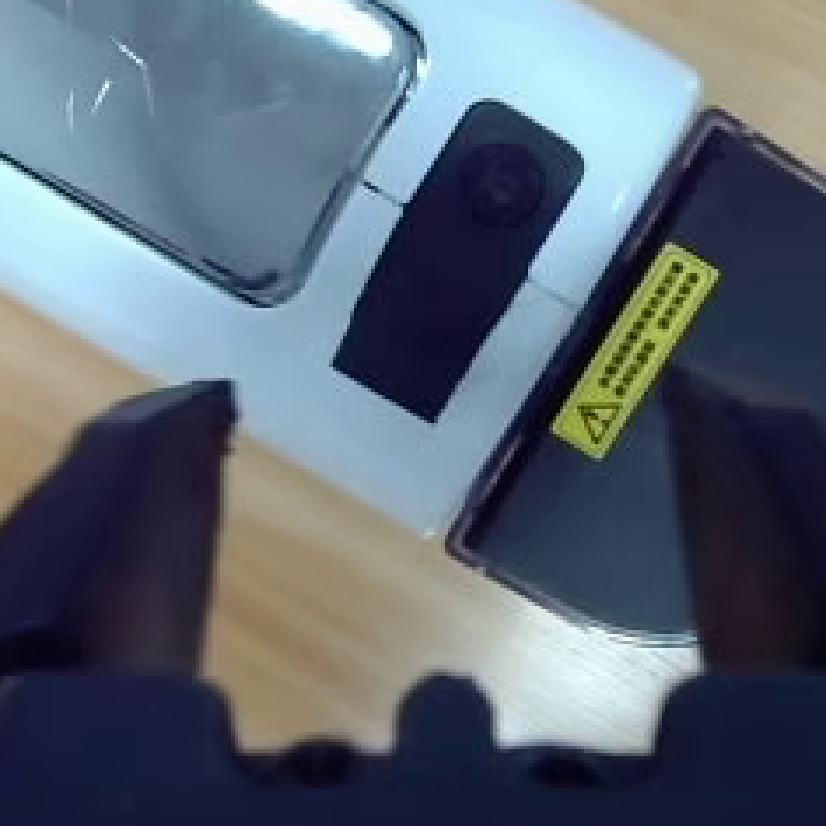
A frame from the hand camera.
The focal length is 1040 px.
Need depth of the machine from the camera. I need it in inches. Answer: Approximately 6.3 inches.
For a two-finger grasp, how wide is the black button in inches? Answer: 0.8 inches
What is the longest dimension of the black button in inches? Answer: My estimate is 1.9 inches.
